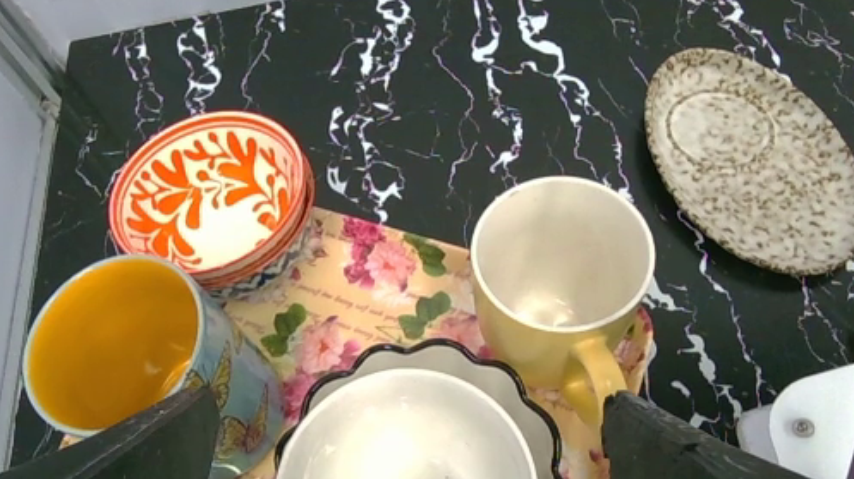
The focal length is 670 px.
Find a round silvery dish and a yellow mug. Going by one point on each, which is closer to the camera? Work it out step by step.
Round silvery dish: at (750, 158), depth: about 42.1 cm
Yellow mug: at (562, 254), depth: about 34.9 cm
Compare the depths: 34.9 < 42.1
Closer to the camera: yellow mug
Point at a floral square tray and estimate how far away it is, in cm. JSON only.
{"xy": [368, 284], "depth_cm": 41.8}
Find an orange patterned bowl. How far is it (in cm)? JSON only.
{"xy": [212, 198], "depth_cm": 42.6}
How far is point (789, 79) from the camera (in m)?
0.45
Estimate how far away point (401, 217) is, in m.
0.44
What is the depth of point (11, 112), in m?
0.52
